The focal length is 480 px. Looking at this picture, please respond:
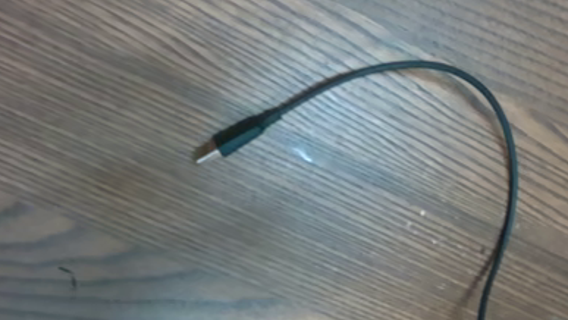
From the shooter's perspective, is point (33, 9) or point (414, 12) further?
point (414, 12)

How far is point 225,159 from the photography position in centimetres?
26.1

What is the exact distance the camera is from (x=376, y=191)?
0.273 metres

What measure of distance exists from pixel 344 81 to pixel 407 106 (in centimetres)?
4.0

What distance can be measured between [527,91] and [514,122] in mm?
20

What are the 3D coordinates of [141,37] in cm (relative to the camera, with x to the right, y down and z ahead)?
(-7.2, -6.2, 25.3)

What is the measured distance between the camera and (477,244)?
0.283 m

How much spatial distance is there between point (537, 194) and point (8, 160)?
30.0 cm

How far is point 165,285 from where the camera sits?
0.859 feet

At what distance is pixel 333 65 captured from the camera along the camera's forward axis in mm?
266

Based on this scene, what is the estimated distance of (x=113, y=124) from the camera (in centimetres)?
25.4

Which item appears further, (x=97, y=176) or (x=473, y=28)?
(x=473, y=28)

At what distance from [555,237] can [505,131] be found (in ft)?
0.256

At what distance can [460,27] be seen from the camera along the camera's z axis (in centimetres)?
27.3

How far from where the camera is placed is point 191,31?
25.6 cm

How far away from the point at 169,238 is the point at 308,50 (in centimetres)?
12.7

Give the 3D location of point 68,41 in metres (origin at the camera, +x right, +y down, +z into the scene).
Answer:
(-0.107, -0.059, 0.249)

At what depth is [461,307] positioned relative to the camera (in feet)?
0.933

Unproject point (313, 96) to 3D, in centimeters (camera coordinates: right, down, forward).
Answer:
(1.7, -3.5, 26.4)

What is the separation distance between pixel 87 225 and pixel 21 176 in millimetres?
40
